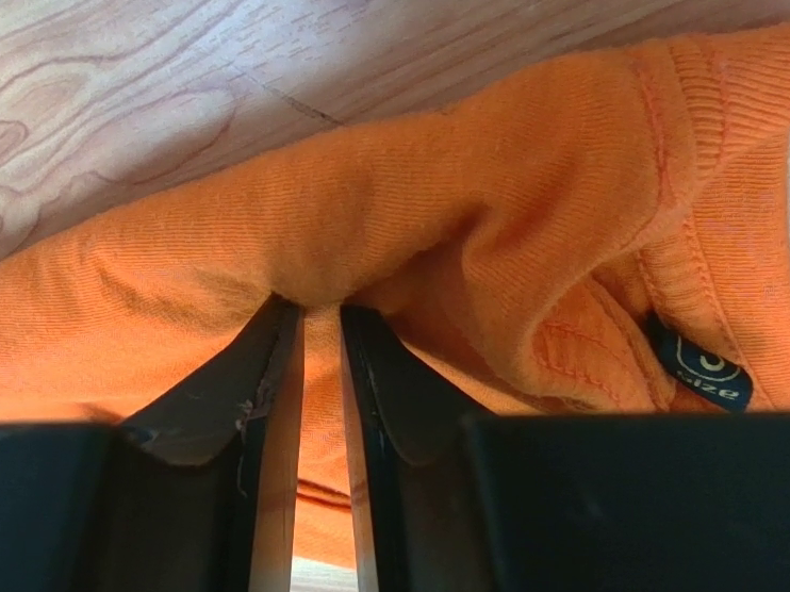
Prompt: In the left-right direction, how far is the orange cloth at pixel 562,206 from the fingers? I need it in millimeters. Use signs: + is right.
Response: 36

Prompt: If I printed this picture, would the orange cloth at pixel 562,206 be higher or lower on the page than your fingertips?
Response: higher

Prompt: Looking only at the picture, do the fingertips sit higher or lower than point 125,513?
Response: higher

